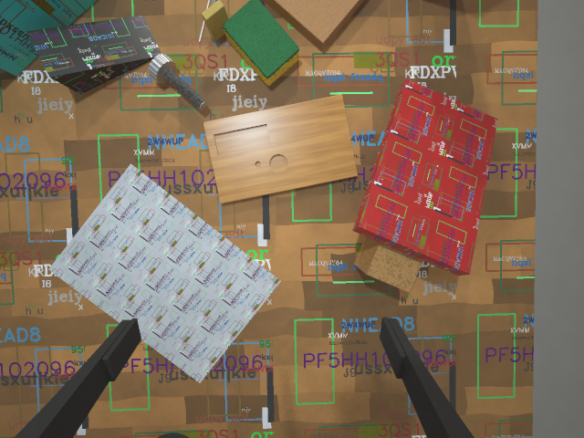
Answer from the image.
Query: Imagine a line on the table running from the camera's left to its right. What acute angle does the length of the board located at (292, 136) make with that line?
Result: 12 deg
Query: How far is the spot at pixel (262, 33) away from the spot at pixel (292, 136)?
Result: 148 mm
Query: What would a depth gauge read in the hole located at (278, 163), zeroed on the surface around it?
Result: 5 mm
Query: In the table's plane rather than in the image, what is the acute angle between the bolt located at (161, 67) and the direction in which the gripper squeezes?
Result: 42 deg
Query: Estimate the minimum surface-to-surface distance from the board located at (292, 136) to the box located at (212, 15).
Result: 118 mm
